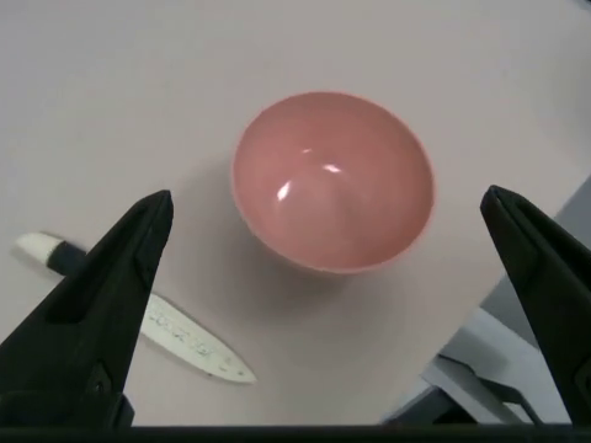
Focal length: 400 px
Between pixel [323, 368] and pixel [217, 159], the greater distance from the camera belongs to pixel [217, 159].
Pixel [84, 150] has a depth from the camera of 371 millimetres.
From the viewpoint of this photo, pixel [277, 303] is 323 millimetres away.
In this image, the depth of pixel [33, 363] is roughly 69 millimetres.
When pixel [402, 225] and pixel [110, 212] are compared by distance to the camera, the closer is pixel [402, 225].
The distance from pixel [110, 212] to pixel [33, 363] is 301 millimetres.
